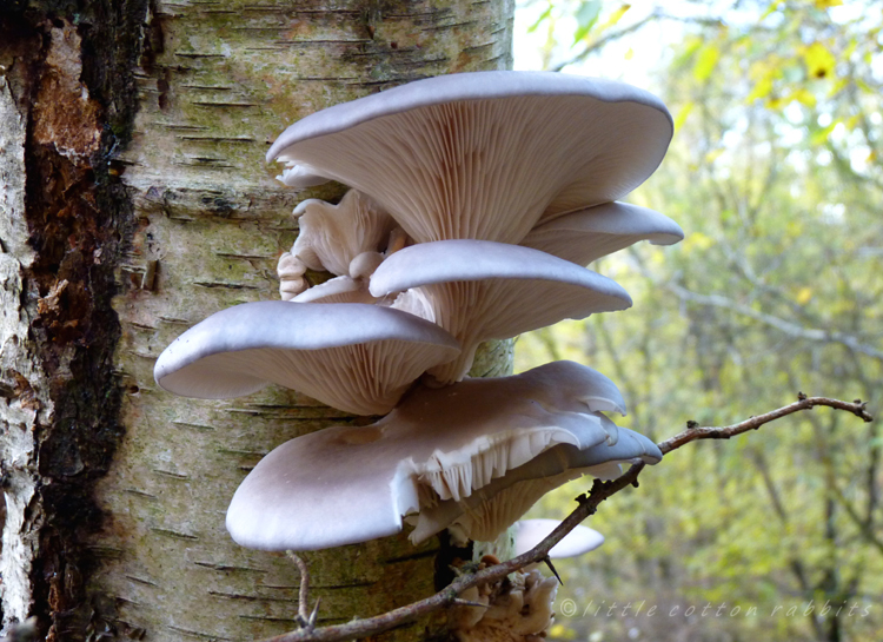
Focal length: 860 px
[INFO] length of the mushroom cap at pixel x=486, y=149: 11.6 cm.
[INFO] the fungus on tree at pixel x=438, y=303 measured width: 15.9 cm.
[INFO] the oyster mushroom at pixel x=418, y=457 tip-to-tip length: 11.5 cm.
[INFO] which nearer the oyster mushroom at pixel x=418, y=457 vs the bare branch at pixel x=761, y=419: The oyster mushroom.
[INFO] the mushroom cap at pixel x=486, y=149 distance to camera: 24.6 cm.
